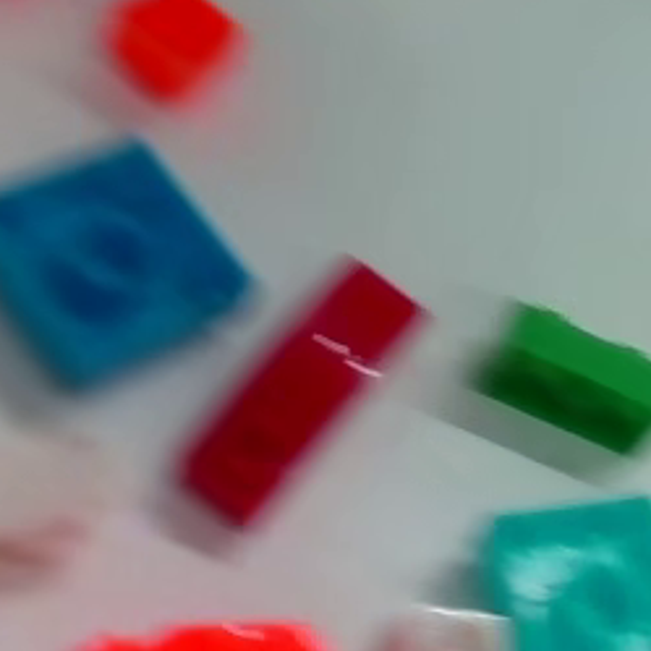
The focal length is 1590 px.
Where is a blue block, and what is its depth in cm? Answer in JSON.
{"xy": [111, 270], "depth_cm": 24.5}
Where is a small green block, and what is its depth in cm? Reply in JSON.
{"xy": [586, 579], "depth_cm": 24.8}
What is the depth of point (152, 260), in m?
0.245
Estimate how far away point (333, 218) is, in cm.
27.9
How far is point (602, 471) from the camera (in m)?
0.274
